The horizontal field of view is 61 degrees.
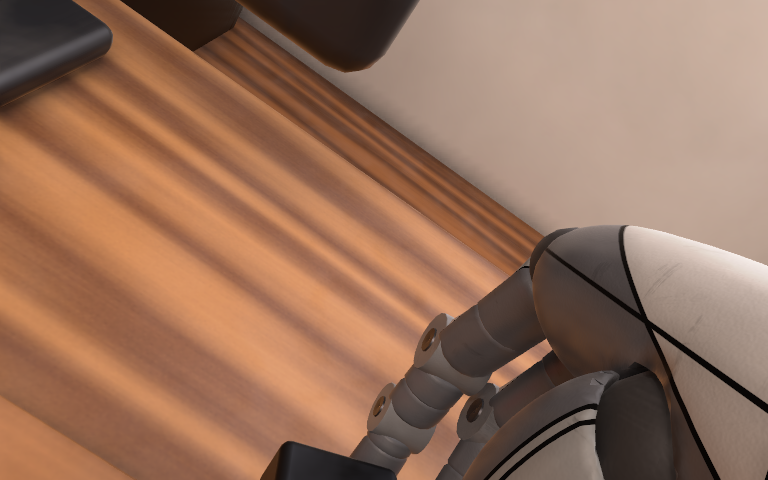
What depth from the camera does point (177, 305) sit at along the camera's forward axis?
0.279 metres

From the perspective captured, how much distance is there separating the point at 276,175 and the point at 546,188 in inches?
29.93

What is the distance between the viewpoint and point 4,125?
0.960ft

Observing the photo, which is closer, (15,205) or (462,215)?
(15,205)

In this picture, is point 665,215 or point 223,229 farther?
point 665,215

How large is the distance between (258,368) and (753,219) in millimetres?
945

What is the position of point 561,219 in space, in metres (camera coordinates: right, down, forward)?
(0.294, -0.034, 1.080)

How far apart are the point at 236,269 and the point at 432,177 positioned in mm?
749

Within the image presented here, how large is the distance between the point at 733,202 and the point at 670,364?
103.5 cm

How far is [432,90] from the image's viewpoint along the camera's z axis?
102.1 centimetres

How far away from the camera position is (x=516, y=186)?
42.14 inches

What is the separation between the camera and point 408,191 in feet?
3.189

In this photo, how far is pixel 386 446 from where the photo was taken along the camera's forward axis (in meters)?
0.184

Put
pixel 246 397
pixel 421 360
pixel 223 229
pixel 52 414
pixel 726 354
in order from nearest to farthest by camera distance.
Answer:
pixel 726 354 → pixel 421 360 → pixel 52 414 → pixel 246 397 → pixel 223 229

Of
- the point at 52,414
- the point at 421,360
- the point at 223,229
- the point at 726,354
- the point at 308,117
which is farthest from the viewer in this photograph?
the point at 308,117

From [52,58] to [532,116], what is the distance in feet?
2.612

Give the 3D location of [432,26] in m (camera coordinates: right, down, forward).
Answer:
(0.072, -0.316, 0.968)

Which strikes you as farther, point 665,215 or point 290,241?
point 665,215

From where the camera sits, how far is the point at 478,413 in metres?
0.173

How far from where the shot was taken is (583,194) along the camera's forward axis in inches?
41.17

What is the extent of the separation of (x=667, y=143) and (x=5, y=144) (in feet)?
2.962

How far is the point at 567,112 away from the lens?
38.65 inches

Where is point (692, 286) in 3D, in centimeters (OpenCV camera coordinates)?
(4.1, 0.6, 8.7)
